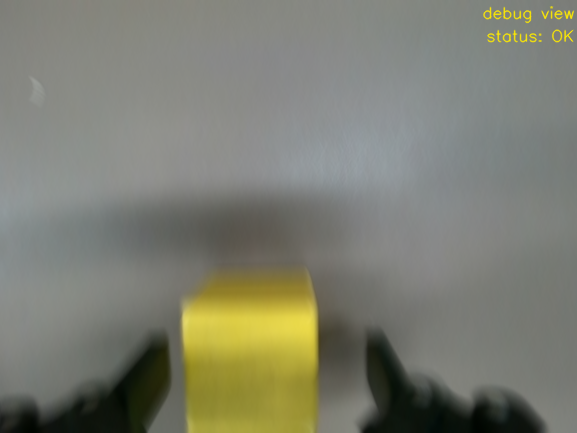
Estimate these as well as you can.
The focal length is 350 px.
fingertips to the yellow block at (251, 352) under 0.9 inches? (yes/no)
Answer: No.
